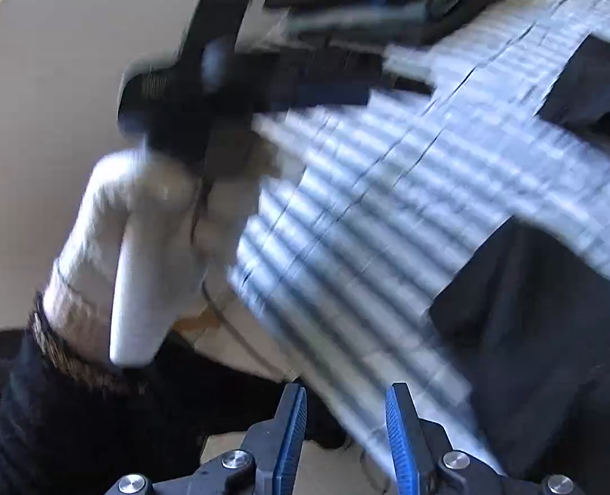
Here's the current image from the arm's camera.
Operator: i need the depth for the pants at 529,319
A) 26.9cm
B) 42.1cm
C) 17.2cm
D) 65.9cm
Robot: C
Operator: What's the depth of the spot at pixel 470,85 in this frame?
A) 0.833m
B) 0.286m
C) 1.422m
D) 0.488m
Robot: B
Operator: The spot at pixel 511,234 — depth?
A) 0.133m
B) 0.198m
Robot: B
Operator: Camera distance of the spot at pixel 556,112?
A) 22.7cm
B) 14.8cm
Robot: A
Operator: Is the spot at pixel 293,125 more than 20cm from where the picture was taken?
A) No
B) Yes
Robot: B
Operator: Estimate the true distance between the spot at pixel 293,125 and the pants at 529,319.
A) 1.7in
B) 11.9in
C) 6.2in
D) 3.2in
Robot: B
